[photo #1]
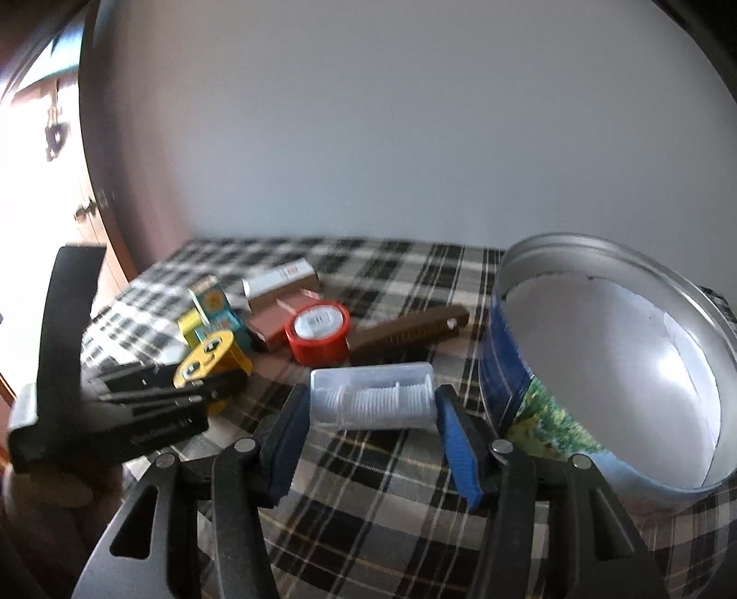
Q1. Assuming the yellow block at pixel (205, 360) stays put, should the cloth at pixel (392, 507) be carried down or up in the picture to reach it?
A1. Up

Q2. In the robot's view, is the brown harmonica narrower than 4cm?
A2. Yes

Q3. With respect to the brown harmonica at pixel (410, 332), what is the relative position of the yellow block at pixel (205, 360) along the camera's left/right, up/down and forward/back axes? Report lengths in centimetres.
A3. Left by 15cm, down by 2cm, back by 2cm

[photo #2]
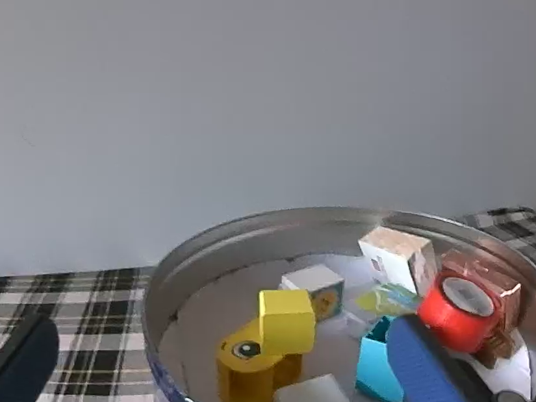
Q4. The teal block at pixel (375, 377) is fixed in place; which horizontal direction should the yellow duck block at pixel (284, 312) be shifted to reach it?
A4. Right

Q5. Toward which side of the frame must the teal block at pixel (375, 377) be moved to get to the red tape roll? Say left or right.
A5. Right

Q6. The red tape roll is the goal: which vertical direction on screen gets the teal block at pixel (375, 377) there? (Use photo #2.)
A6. Up

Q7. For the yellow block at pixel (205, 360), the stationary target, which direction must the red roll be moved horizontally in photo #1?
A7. Left

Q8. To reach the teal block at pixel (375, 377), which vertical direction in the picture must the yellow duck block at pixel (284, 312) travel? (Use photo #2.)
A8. Down

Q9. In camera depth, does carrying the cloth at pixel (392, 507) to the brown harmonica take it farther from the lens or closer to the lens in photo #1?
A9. Farther

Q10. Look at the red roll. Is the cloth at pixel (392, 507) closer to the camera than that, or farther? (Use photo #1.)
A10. Closer

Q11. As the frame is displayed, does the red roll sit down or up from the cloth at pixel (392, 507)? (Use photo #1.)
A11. Up

